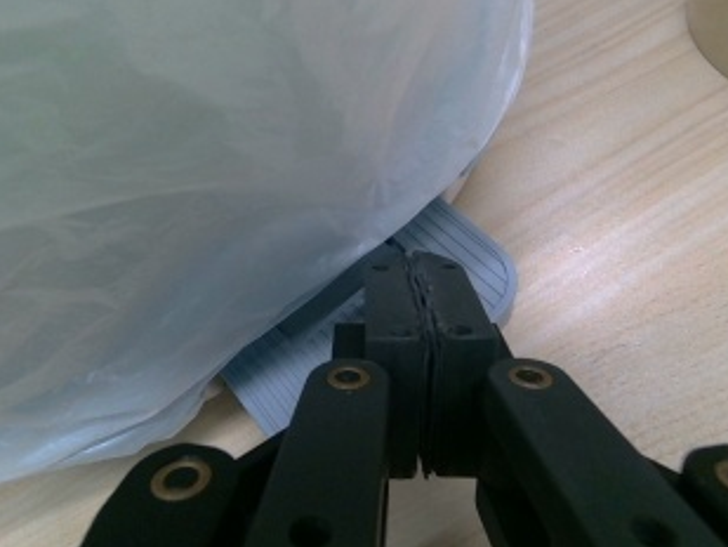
Input: Tell me if the point at [250, 208] is beyond 0.15 m from the camera.
Output: no
Input: In terms of distance to the camera, which is greater: the bag @ [163, 168] or the point at [634, 170]? Answer in a sentence. Don't guess: give can't see it if it isn't shown.
Output: The point at [634, 170] is further.
Input: Does the point at [599, 130] appear closer to the camera than the point at [257, 265] in this picture?
Output: no
Input: What distance is the ribbed grey pedal @ [491, 274] from the camera at? Tell me briefly. Don't guess: give can't see it if it isn't shown.
Output: Close to 0.117 m.
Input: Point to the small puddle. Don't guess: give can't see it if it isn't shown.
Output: can't see it
